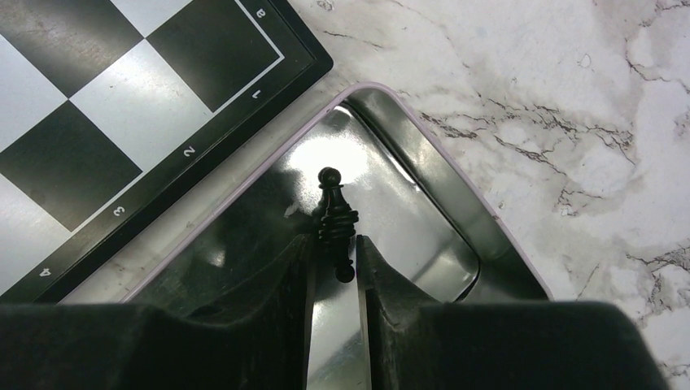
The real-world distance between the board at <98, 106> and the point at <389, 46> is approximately 11.3 centimetres.
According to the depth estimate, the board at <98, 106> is 11.6 centimetres from the camera.
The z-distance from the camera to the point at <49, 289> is 12.0 centimetres.
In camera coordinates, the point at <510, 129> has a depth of 17.2 centimetres.
